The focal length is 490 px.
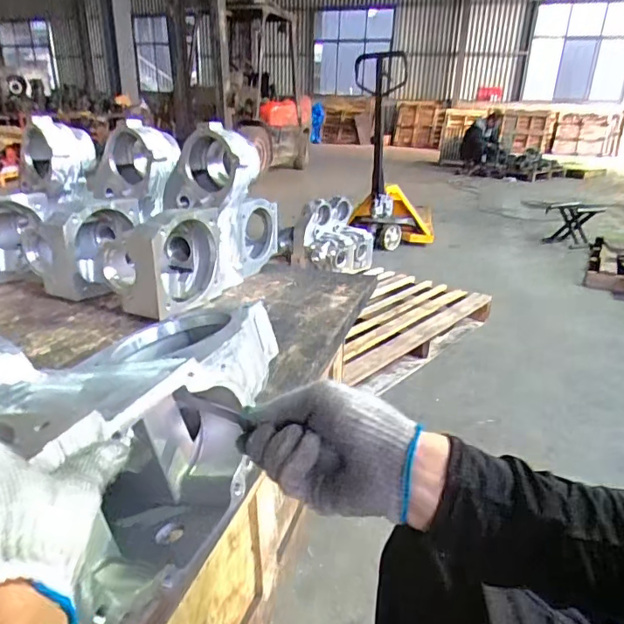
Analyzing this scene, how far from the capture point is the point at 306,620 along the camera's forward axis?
900 mm

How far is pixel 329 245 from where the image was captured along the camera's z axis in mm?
2290

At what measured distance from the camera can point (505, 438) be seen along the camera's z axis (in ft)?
4.849

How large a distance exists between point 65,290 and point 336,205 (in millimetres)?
1790

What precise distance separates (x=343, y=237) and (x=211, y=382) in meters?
2.169

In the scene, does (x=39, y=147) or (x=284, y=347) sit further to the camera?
(x=39, y=147)

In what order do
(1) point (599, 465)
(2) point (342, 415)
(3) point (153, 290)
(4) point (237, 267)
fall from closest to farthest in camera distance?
1. (2) point (342, 415)
2. (3) point (153, 290)
3. (4) point (237, 267)
4. (1) point (599, 465)

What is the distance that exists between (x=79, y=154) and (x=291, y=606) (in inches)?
40.99

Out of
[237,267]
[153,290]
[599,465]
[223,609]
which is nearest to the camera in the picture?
[223,609]

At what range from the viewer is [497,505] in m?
0.314

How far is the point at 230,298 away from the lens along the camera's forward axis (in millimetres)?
1045

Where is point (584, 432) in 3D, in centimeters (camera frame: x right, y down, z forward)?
(82.4, 36.4, 149.5)

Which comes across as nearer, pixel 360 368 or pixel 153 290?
pixel 153 290

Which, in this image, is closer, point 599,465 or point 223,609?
point 223,609

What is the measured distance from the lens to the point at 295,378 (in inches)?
28.21

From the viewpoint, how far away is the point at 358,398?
1.082 feet

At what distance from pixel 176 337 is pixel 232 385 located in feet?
0.571

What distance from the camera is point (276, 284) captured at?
1.110 meters

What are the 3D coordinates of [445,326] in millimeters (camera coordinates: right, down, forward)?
(508, 55, 1882)

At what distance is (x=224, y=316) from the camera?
558mm

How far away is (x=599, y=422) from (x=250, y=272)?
1199mm

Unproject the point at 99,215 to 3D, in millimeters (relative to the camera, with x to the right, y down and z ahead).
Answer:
(-453, -205, 1050)

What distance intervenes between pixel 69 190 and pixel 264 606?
97.1cm
